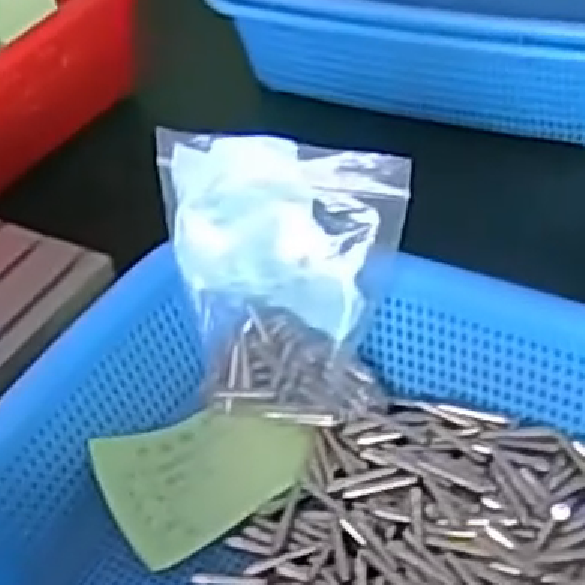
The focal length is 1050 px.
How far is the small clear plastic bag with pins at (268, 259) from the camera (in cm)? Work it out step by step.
Opposite edges: (286, 138), (286, 420)
True size ≈ 11.5 cm
Apparent size = 420 − 138 = 282 px
Depth = focal length × true size ÷ apparent size = 1050 × 11.5 ÷ 282 = 42.8 cm
